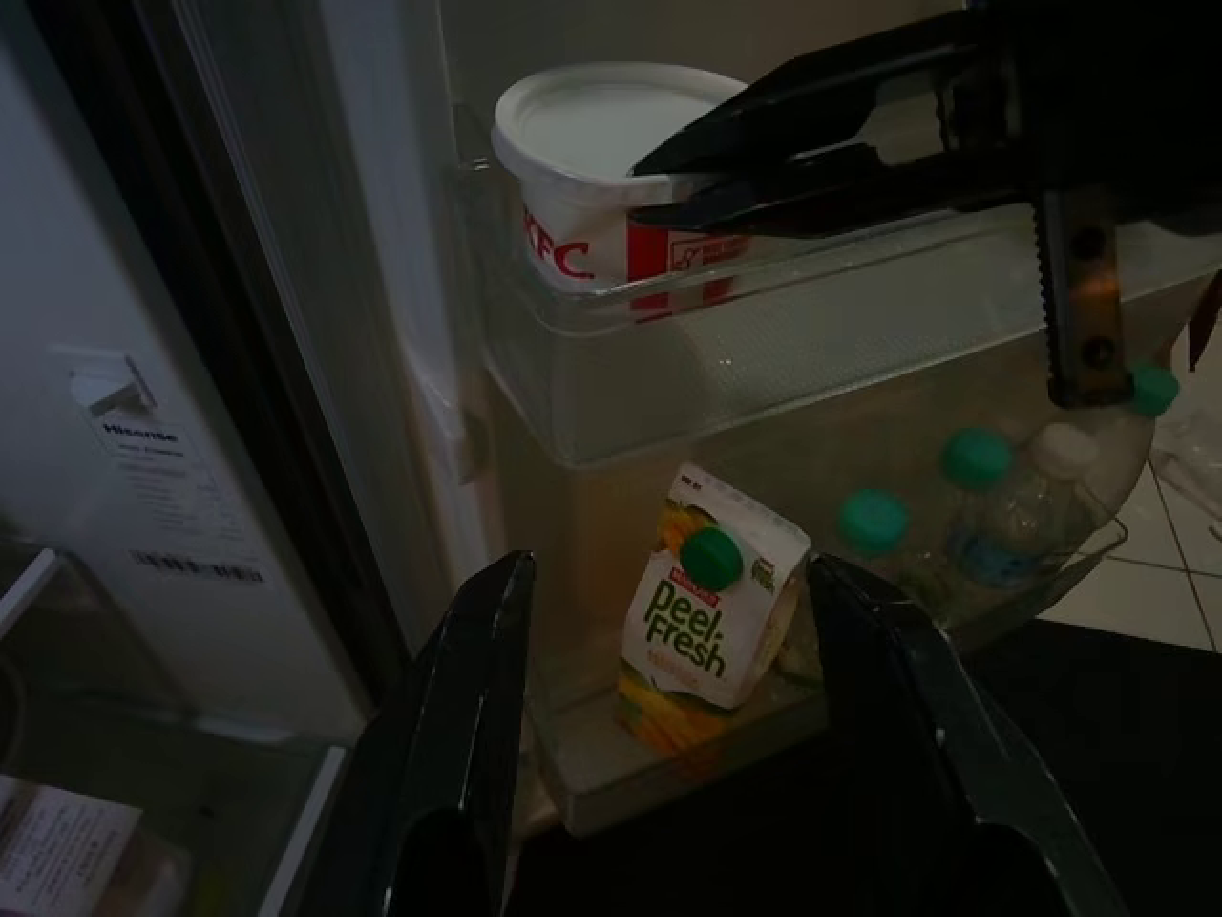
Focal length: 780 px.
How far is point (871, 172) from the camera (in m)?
0.160
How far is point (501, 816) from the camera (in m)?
0.079
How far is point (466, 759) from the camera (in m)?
0.071
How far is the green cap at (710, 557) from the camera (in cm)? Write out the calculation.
Actual size ~ 2.6 cm
Opposite edges: (691, 535), (732, 583)
Apparent size = sqrt((732 - 691)**2 + (583 - 535)**2) = 63 px
Distance = focal length * actual size / apparent size = 780 * 2.6 / 63 = 32.2 cm
